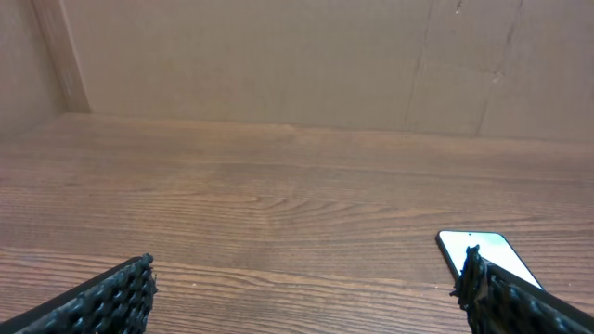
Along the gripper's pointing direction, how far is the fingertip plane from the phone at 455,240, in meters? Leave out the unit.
0.194
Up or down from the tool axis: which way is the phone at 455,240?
down
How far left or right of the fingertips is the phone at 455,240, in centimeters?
right: 17.6
